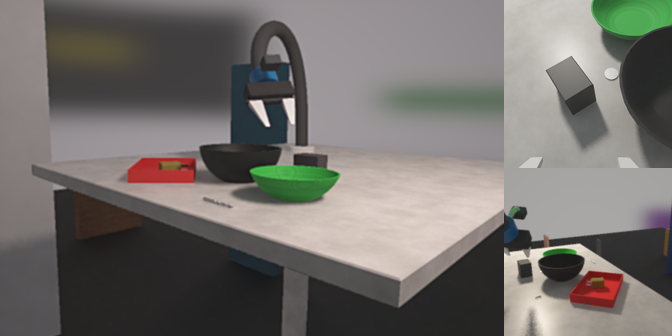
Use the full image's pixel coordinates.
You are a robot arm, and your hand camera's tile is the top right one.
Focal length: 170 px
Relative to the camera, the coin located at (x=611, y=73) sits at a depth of twenty-eight centimetres.
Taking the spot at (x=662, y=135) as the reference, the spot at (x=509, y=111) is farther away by seven centimetres.
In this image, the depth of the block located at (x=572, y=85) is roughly twenty-two centimetres.
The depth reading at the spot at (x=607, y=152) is twenty-two centimetres.
